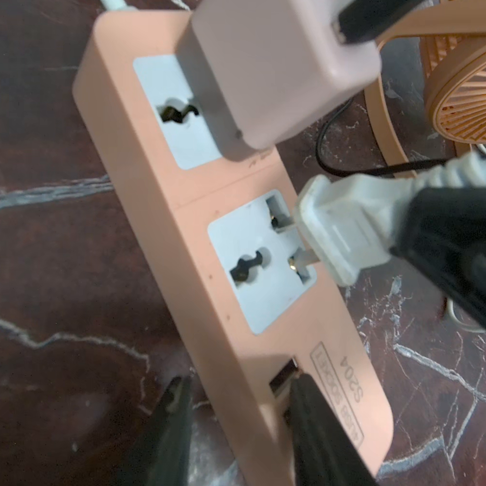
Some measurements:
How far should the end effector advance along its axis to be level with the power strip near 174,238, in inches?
Approximately 0.6 inches.
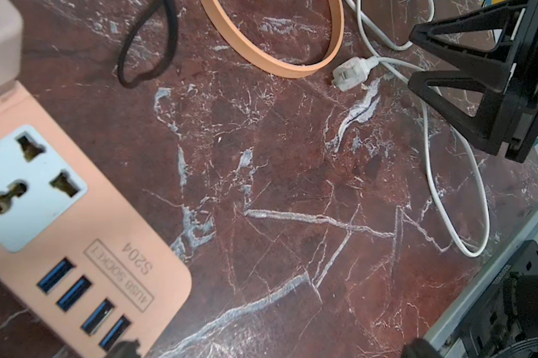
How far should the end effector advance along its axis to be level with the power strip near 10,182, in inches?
Approximately 2.2 inches.
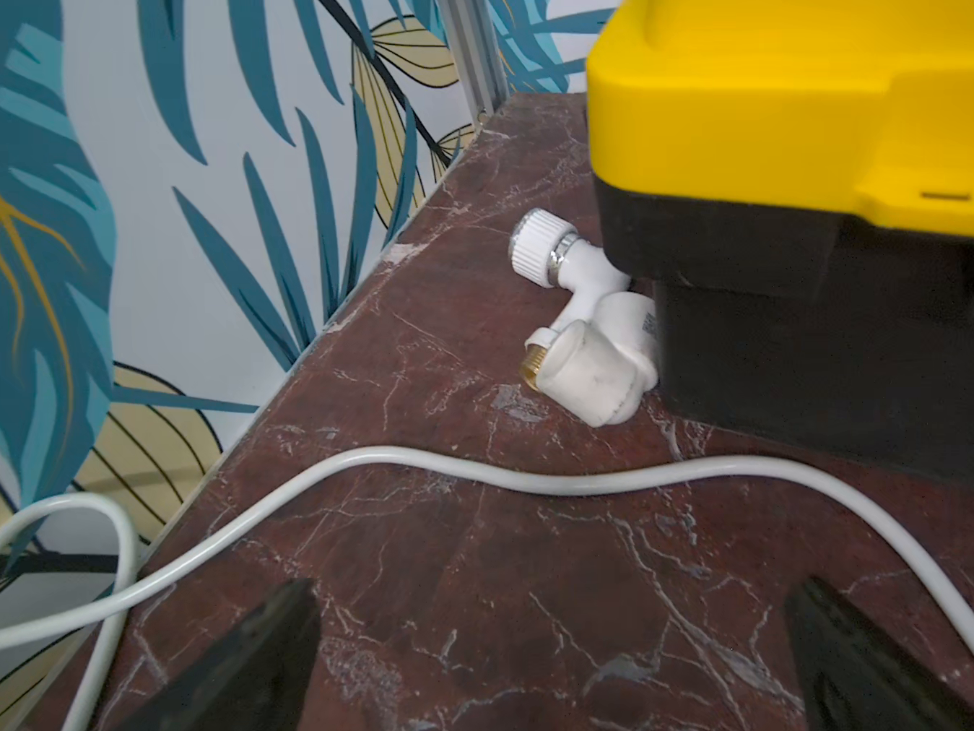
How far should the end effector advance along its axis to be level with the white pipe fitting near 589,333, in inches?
Approximately 4.6 inches.
